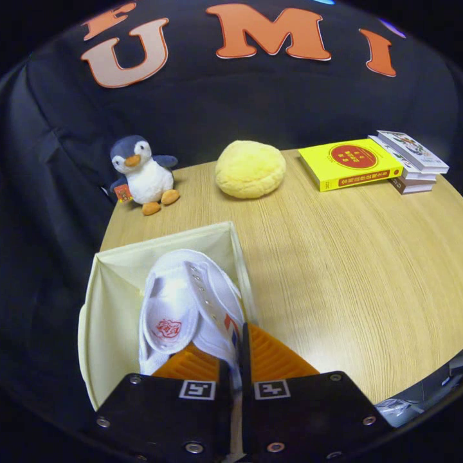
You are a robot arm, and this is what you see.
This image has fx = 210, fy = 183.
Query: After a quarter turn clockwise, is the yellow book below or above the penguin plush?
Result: below
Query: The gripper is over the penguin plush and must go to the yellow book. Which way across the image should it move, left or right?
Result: right
